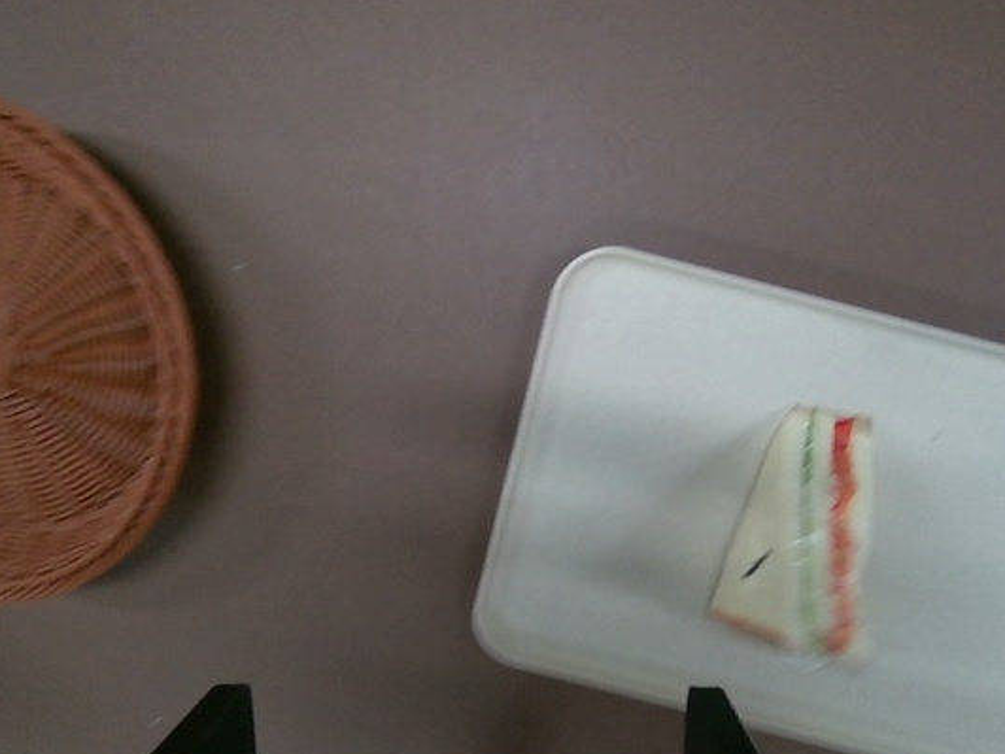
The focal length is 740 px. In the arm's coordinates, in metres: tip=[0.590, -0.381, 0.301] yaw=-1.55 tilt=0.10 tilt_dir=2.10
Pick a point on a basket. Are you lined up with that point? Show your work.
Basket: pixel (57, 346)
Spot straight below the gripper: (548, 443)
Gap right in the image ≈ -0.300 m
Gap up in the image ≈ 0.061 m
Image right, in the arm's axes = (cos(yaw), sin(yaw)) = (cos(-1.55), sin(-1.55)) = (0.021, -1.000)
Image up, in the arm's axes = (-sin(yaw), cos(yaw)) = (1.000, 0.021)
Move = gap right × image right + gap up × image up = -0.300 × (0.021, -1.000) + 0.061 × (1.000, 0.021) = (0.055, 0.301) m
New position = tip + move = (0.590, -0.381) + (0.055, 0.301) = (0.645, -0.080) m
Length of the move = √(0.055² + 0.301²) = 0.306 m
Lined up (within 0.02 m)? 0.306 ≥ 0.02, so no
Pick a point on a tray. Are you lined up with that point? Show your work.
Tray: pixel (669, 365)
Spot straight below the gripper: (548, 443)
Gap right in the image ≈ 0.072 m
Gap up in the image ≈ 0.047 m
Image right, in the arm's axes = (cos(yaw), sin(yaw)) = (cos(-1.55), sin(-1.55)) = (0.021, -1.000)
Image up, in the arm's axes = (-sin(yaw), cos(yaw)) = (1.000, 0.021)
Move = gap right × image right + gap up × image up = 0.072 × (0.021, -1.000) + 0.047 × (1.000, 0.021) = (0.049, -0.071) m
New position = tip + move = (0.590, -0.381) + (0.049, -0.071) = (0.639, -0.452) m
Length of the move = √(0.049² + (-0.071)²) = 0.086 m
Lined up (within 0.02 m)? 0.086 ≥ 0.02, so no
